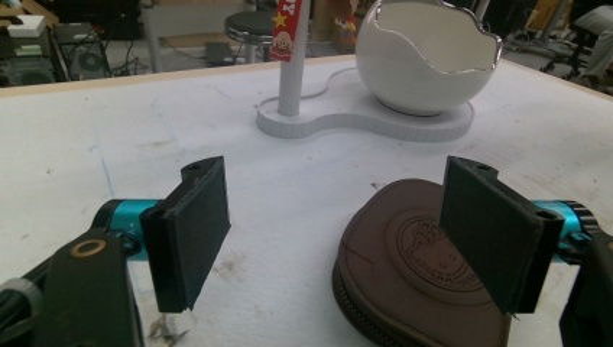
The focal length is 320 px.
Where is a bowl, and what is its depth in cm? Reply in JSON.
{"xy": [424, 68], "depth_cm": 26.6}
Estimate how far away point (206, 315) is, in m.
0.151
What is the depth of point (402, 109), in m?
0.316
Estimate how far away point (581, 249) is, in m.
0.070
